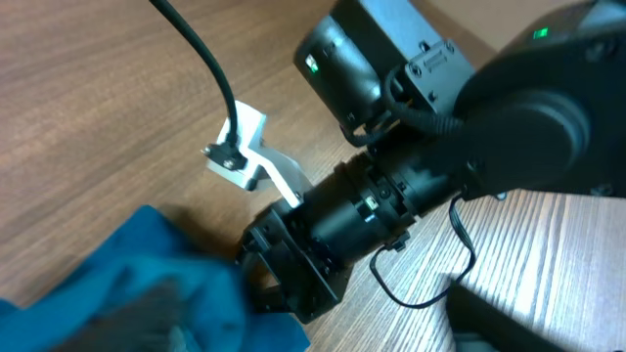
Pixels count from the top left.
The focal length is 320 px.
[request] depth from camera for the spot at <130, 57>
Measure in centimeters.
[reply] 33.4 cm
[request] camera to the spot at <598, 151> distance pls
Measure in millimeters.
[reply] 109 mm
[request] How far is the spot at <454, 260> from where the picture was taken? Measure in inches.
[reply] 13.2 in
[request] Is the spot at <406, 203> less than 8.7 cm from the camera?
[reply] no
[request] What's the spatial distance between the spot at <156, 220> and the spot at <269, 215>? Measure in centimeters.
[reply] 12.3 cm
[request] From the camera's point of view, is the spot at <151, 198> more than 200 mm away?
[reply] yes
